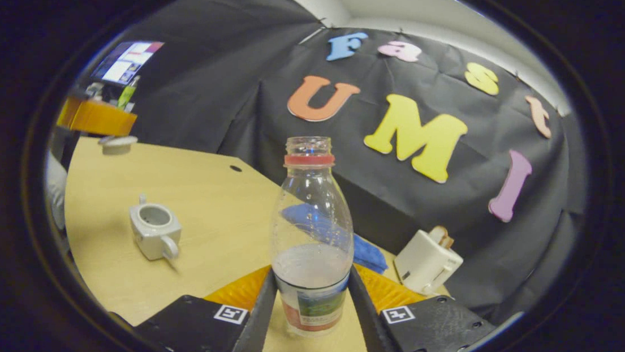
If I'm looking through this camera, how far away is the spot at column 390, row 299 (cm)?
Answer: About 7.5 centimeters
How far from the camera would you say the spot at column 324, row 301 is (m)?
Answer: About 0.102 meters
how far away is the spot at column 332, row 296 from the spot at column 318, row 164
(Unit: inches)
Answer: About 4.1 inches
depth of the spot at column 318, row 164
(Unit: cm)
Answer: About 10.8 centimeters
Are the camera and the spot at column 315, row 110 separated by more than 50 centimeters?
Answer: Yes
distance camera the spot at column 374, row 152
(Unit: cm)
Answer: About 73.0 centimeters
